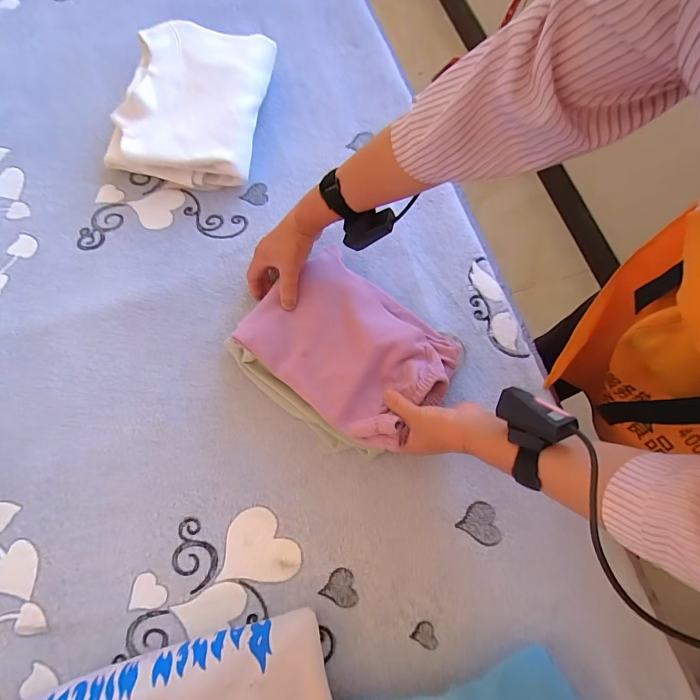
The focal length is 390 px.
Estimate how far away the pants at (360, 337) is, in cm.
52.7
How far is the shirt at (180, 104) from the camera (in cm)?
66.7
